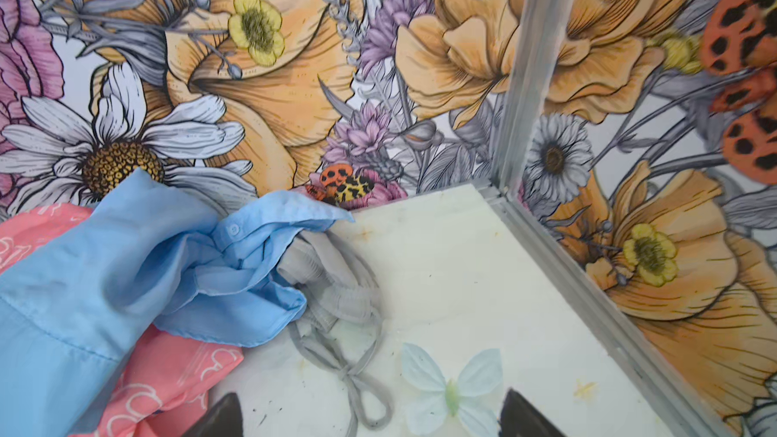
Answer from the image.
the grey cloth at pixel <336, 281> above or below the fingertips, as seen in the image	above
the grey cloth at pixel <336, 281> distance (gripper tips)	225 mm
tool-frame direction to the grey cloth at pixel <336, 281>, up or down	down
